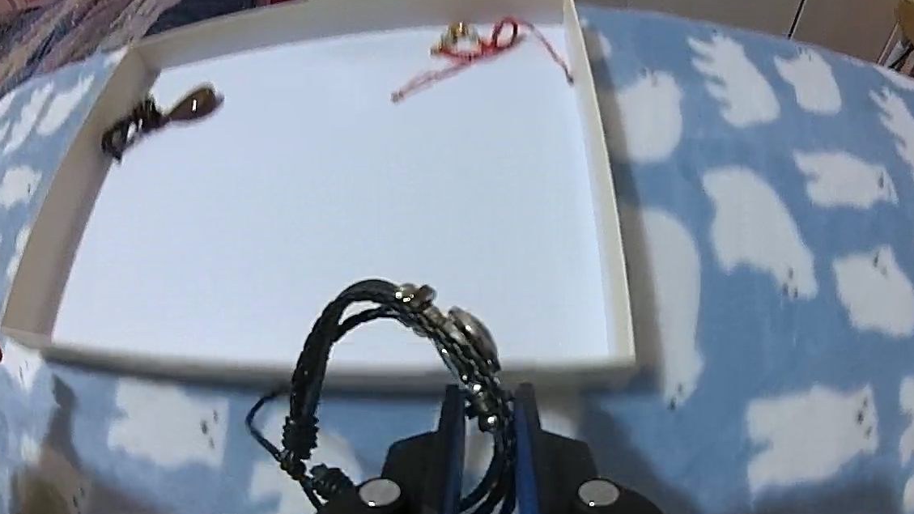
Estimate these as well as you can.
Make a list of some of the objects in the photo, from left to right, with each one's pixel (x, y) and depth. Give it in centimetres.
1. brown cord pendant: [146, 118]; 27.1 cm
2. red string bracelet: [460, 44]; 29.6 cm

